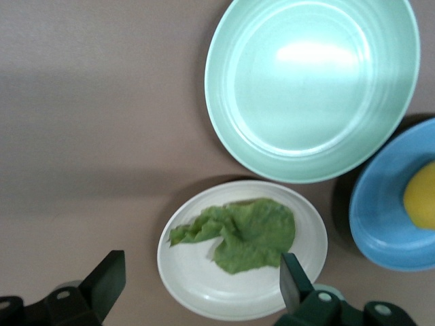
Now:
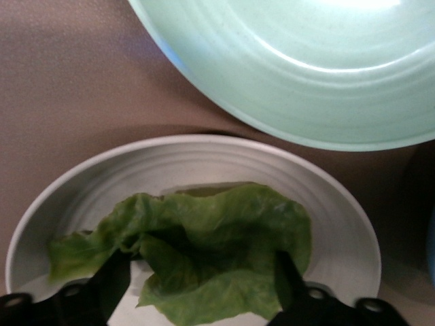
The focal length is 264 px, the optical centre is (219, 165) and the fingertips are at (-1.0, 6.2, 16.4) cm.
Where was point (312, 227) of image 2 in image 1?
[294, 217]
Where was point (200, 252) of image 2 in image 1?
[242, 233]
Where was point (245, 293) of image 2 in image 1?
[264, 254]
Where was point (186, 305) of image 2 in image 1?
[234, 261]
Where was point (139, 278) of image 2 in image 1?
[211, 248]
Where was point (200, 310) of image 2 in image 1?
[241, 264]
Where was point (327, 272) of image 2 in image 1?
[304, 240]
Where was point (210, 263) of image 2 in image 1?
[247, 238]
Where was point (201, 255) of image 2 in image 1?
[243, 234]
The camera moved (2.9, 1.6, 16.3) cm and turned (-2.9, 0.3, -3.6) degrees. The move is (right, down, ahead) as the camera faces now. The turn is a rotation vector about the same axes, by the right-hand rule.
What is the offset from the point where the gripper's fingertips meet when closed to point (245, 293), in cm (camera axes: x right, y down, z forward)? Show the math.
In image 1: (264, 254)
Lens distortion: small
Corrected for the turn = (264, 254) rotated by (2.9, -0.3, 3.6) degrees = (257, 242)
Parallax in y = 242 − 293 = -51 px
Pixels from centre = 242 − 165 = 77 px
Depth = (focal length × move down − pixels from centre × move ahead) / parallax = (264 × 1.6 − 77 × 16.3) / (-51) = (422.4 − 1255.1) / (-51) = -832.7 / (-51) = 16.3 cm
Right of the camera = (x − centre x) × depth / focal length = (245 − 219) × 16.3 / 264 = 1.6 cm
Down from the camera = (y − centre y) × depth / focal length = (293 − 165) × 16.3 / 264 = 7.9 cm
Offset = (right, down, depth) − fingertips = (1.6, 7.9, 16.3) − (-1.0, 6.2, 16.4) = (2.6, 1.7, -0.1) cm
Is that point where the fingertips would close? no
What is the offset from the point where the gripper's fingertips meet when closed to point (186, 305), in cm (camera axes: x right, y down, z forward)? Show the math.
In image 1: (234, 261)
Lens distortion: small
Corrected for the turn = (234, 261) rotated by (2.9, -0.3, 3.6) degrees = (227, 247)
Parallax in y = 247 − 305 = -58 px
Pixels from centre = 247 − 165 = 82 px
Depth = (focal length × move down − pixels from centre × move ahead) / parallax = (264 × 1.6 − 82 × 16.3) / (-58) = (422.4 − 1336.6) / (-58) = -914.2 / (-58) = 15.8 cm
Right of the camera = (x − centre x) × depth / focal length = (186 − 219) × 15.8 / 264 = -2.0 cm
Down from the camera = (y − centre y) × depth / focal length = (305 − 165) × 15.8 / 264 = 8.4 cm
Offset = (right, down, depth) − fingertips = (-2.0, 8.4, 15.8) − (-1.0, 6.2, 16.4) = (-1.0, 2.2, -0.6) cm
Is that point where the fingertips would close? no
